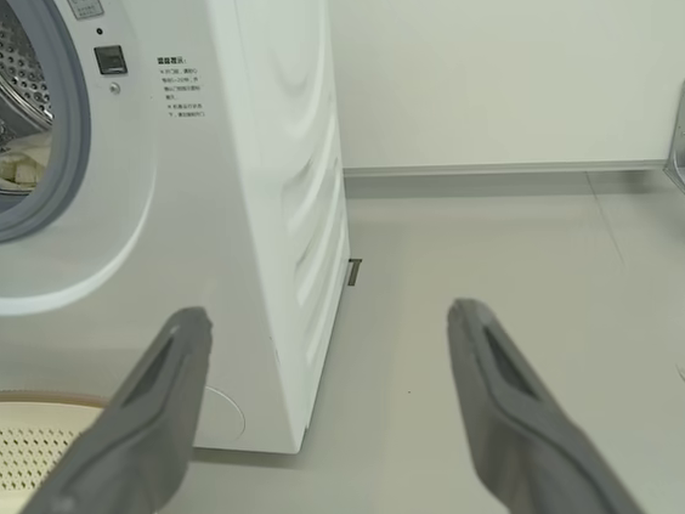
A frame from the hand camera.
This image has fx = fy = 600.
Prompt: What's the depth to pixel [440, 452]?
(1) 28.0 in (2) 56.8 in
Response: 1

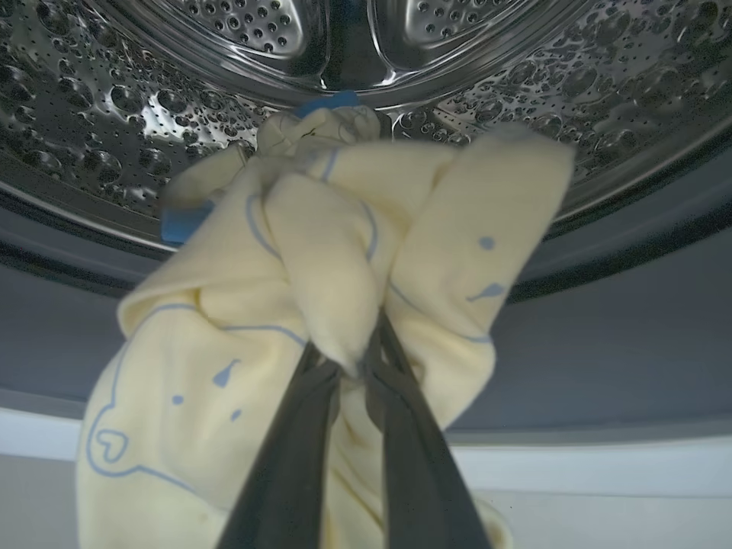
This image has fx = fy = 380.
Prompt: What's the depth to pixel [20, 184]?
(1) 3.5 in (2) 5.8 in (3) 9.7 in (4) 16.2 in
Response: 2

